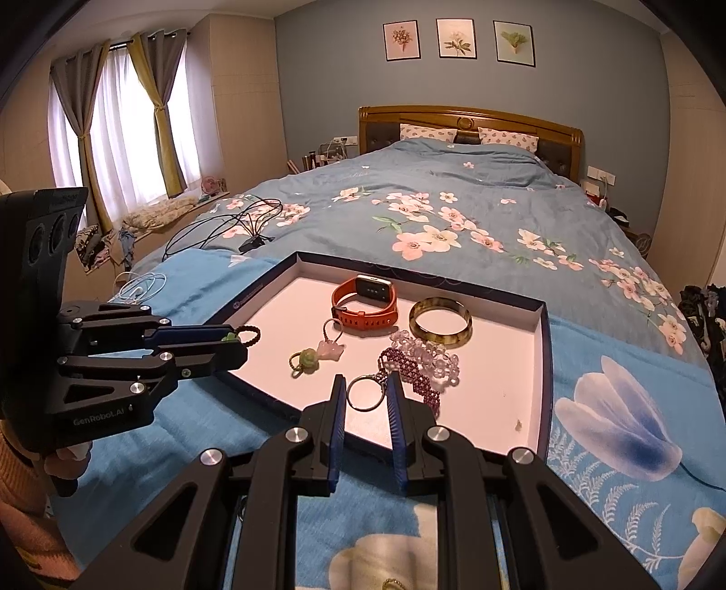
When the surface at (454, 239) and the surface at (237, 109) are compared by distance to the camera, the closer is the surface at (454, 239).
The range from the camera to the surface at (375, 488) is 15 cm.
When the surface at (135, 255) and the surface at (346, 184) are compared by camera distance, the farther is the surface at (135, 255).
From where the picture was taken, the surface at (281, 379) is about 22 cm away.
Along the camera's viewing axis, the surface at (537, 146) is 139 cm out.
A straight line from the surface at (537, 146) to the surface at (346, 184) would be 149 cm long.
